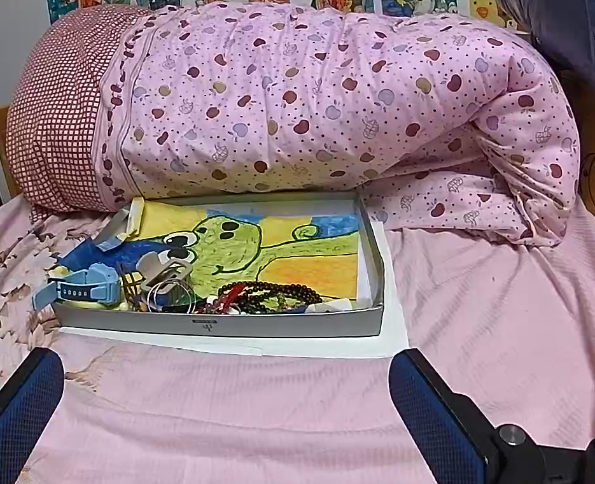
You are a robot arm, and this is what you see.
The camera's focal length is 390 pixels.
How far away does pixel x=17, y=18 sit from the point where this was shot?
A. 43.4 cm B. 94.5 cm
B. 94.5 cm
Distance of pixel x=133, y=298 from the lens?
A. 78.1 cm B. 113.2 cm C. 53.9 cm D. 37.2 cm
D. 37.2 cm
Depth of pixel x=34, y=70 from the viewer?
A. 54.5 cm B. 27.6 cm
A. 54.5 cm
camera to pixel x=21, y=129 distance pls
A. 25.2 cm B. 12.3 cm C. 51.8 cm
C. 51.8 cm
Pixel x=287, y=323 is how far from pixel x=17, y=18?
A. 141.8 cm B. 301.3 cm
A. 141.8 cm
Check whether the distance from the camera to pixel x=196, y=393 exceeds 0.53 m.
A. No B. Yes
A. No
